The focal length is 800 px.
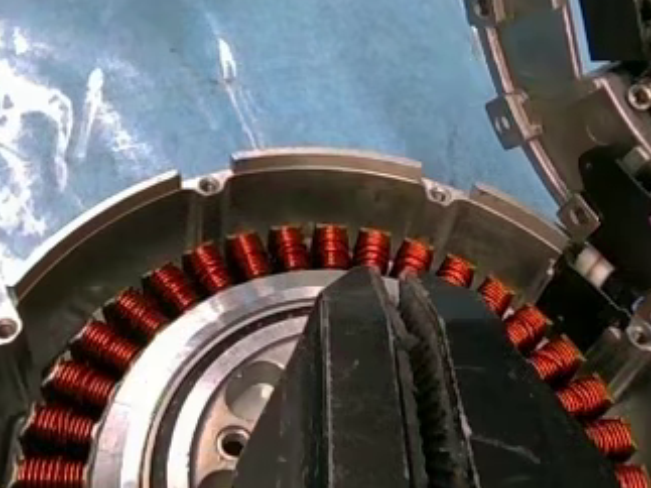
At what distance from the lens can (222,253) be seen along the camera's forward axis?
11.9cm

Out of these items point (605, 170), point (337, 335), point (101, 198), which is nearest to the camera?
point (337, 335)

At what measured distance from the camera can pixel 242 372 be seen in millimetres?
103

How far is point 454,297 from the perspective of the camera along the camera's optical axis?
91 millimetres

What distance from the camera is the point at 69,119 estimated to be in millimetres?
155

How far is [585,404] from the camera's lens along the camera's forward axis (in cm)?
10.9

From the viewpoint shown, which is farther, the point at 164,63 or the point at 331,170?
the point at 164,63

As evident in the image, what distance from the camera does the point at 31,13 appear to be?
0.170 m

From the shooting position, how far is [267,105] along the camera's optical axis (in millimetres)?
165

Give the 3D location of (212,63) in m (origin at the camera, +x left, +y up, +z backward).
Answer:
(0.024, 0.039, -0.170)

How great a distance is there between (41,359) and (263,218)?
3.8 centimetres

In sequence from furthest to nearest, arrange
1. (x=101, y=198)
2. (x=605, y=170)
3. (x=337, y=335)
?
(x=101, y=198) → (x=605, y=170) → (x=337, y=335)

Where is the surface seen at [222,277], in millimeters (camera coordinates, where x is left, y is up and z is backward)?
(15, -5, -114)

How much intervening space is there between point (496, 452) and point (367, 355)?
16 mm

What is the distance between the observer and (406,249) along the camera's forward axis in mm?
121

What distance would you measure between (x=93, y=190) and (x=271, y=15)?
2.53 inches

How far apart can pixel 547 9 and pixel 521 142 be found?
0.019 meters

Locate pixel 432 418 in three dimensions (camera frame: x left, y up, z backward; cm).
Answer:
(-1.0, -1.5, -7.1)

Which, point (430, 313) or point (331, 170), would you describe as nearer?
point (430, 313)

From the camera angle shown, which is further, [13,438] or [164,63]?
[164,63]

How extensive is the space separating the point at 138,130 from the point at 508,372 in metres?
0.104

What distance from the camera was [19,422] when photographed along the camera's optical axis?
0.330 feet
